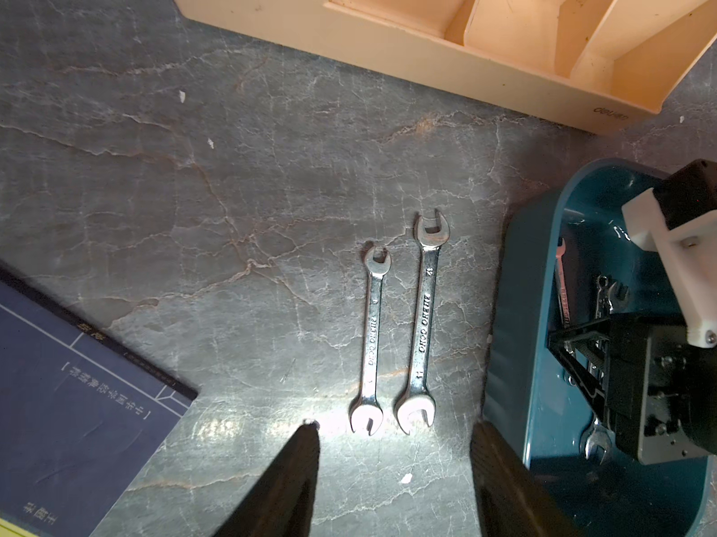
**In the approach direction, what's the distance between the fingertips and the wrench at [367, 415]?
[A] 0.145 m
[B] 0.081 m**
[B] 0.081 m

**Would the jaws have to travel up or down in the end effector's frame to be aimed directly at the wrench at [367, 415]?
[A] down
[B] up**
[A] down

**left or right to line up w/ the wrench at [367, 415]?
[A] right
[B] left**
[B] left

